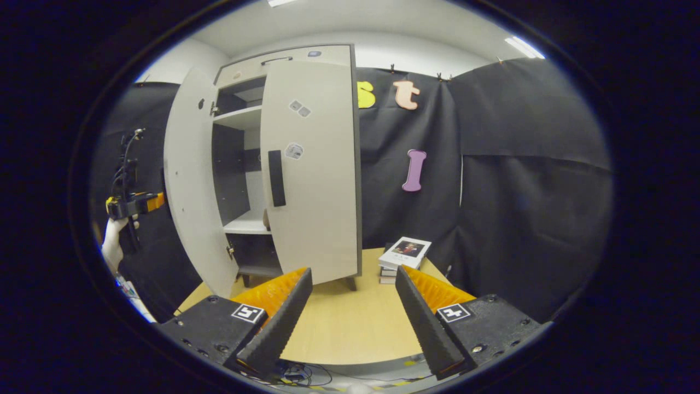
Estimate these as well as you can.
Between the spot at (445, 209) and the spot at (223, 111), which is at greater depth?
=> spot at (445, 209)
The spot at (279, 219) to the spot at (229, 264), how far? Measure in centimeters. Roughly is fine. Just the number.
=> 34
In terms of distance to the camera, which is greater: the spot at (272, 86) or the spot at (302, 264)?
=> spot at (302, 264)
